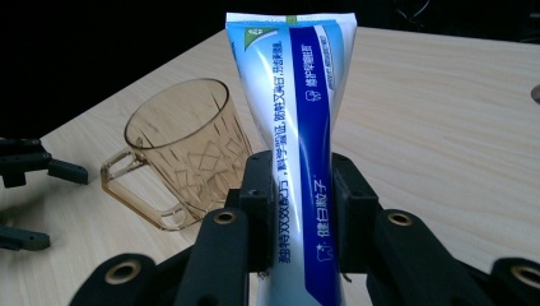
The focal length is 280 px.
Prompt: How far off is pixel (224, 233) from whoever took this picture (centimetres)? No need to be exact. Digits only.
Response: 6

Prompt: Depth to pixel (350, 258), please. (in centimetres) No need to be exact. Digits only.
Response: 8

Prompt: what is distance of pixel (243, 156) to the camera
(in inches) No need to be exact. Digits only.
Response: 8

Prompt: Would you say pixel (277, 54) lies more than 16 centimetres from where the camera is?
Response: no

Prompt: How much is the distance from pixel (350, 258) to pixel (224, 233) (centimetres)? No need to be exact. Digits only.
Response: 4

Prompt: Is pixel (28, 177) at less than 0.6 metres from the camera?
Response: yes

